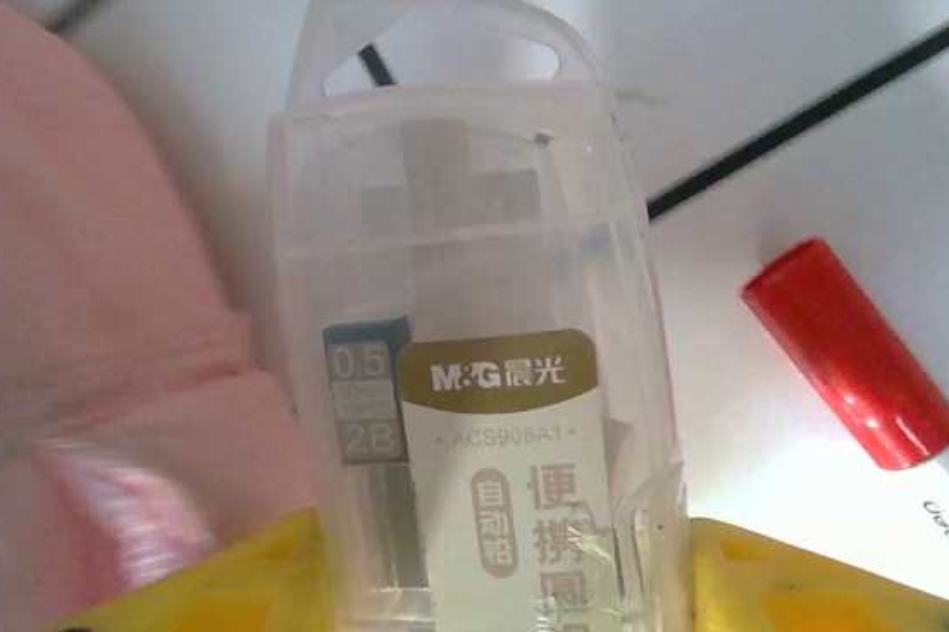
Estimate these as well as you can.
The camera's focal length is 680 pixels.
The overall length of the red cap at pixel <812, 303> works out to 4 cm.
